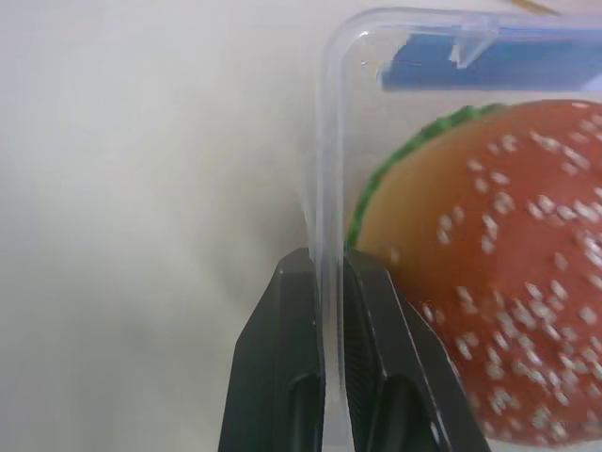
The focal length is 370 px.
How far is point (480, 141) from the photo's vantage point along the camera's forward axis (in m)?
0.078

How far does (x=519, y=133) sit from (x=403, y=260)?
3.6 cm

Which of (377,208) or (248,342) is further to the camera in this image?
(377,208)

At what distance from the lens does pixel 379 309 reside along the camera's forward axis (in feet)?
0.220

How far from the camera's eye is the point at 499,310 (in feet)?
0.230

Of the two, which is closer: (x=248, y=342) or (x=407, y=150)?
(x=248, y=342)

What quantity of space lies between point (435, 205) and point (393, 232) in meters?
0.012

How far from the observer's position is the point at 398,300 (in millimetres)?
69

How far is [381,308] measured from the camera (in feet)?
0.220

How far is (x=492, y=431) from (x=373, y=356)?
3.8cm

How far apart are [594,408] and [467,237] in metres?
0.042

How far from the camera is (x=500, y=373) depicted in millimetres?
72

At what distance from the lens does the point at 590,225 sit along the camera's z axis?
0.228 ft

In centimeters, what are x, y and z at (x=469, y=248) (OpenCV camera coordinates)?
(3.3, 0.4, 7.1)

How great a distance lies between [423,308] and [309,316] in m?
0.026

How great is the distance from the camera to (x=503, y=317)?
70 millimetres

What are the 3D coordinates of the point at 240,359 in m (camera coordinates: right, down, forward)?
(-0.010, 0.023, 0.064)

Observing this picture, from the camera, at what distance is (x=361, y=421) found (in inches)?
2.63

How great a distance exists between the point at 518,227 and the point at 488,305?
16mm

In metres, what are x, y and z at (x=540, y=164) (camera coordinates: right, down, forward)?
(0.047, -0.012, 0.072)
